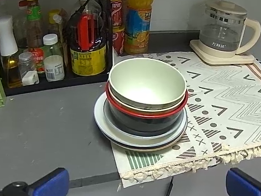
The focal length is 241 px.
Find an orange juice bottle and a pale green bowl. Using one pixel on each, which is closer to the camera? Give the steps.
Orange juice bottle: pixel (139, 14), depth ≈ 69.2 cm
Pale green bowl: pixel (147, 83), depth ≈ 51.9 cm
Depths: 51.9 < 69.2
Answer: pale green bowl
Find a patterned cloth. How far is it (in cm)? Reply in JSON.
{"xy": [244, 104], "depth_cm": 64.9}
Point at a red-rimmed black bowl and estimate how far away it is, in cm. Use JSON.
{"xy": [147, 119], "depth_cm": 43.0}
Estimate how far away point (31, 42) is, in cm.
57.5
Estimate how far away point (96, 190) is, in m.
0.494
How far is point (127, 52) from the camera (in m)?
0.785
